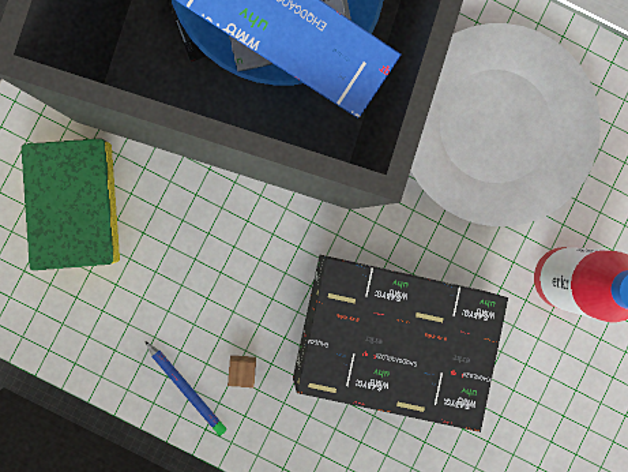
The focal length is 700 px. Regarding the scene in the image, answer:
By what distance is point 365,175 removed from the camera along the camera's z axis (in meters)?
0.426

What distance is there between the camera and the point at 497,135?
654mm

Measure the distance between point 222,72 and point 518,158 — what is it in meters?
0.283

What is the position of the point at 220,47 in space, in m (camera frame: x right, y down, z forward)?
(-0.072, -0.145, 0.533)

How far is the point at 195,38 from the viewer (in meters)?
0.492

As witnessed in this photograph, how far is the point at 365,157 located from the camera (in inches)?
21.45

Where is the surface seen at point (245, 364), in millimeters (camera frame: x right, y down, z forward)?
(-60, 112, 618)

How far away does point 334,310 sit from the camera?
1.929 ft

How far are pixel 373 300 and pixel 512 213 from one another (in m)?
0.160

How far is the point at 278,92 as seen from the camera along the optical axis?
63.6 cm

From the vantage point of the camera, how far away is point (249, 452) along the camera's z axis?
0.643 meters

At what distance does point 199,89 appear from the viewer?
63.0 cm
